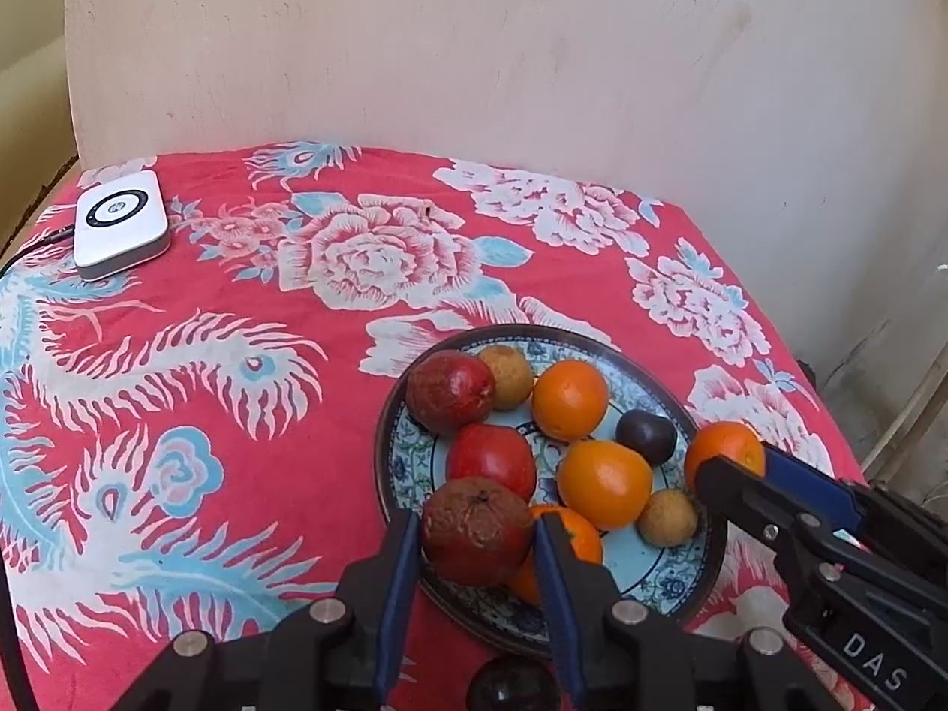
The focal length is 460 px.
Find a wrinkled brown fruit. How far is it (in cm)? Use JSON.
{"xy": [477, 531], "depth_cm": 10.8}
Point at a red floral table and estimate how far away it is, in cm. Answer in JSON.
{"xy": [117, 494], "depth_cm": 12.8}
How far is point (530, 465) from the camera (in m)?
0.146
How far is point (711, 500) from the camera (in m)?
0.143
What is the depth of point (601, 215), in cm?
34.3
